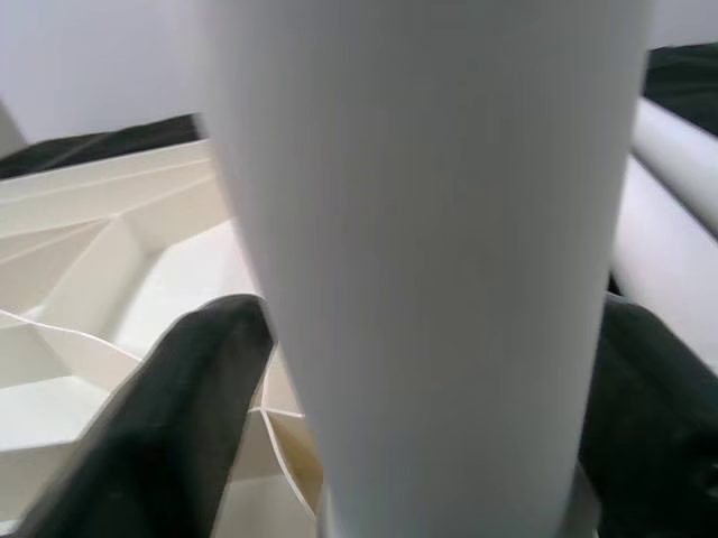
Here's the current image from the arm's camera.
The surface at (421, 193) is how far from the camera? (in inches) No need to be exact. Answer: 2 inches or so.
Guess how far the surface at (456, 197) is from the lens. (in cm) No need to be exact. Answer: The depth is 5 centimeters.
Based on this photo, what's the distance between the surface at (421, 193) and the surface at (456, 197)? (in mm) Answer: Close to 4 millimeters.
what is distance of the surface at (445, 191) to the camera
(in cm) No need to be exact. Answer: Roughly 5 centimeters.
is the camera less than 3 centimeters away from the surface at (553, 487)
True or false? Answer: False.
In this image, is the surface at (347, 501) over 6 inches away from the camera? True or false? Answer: False.
